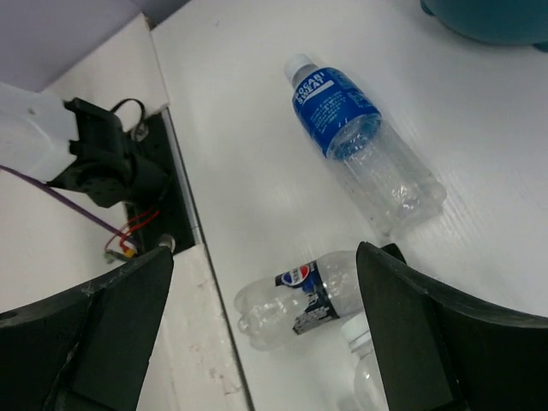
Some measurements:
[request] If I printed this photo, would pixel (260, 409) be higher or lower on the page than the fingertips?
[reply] lower
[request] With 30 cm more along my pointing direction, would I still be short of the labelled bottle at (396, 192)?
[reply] no
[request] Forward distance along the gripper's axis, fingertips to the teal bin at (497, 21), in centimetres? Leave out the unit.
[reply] 19.7
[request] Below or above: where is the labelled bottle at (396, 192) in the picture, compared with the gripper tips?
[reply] above
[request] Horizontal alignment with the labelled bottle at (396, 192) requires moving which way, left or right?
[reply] right
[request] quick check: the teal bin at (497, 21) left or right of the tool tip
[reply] right
